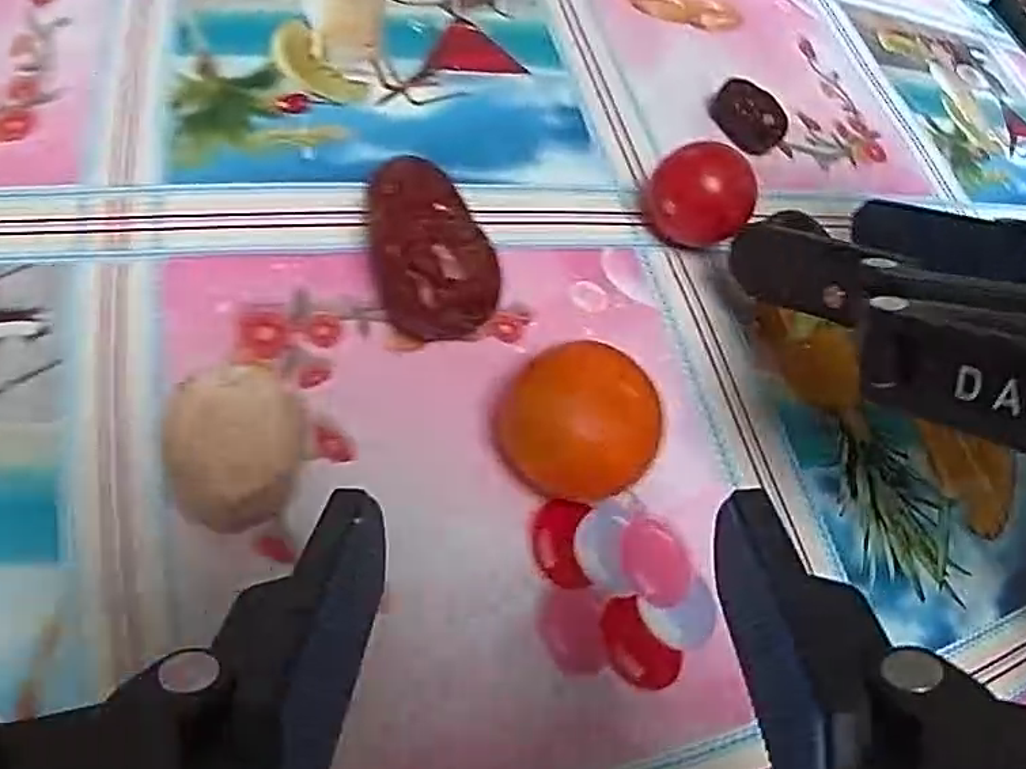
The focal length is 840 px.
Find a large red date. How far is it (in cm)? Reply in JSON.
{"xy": [431, 246], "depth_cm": 17.7}
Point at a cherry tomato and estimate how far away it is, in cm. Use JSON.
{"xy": [700, 194], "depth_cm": 21.6}
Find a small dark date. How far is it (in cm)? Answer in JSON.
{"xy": [752, 114], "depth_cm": 26.4}
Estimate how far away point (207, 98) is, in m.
0.209
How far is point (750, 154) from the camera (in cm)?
27.2
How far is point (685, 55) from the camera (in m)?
0.294
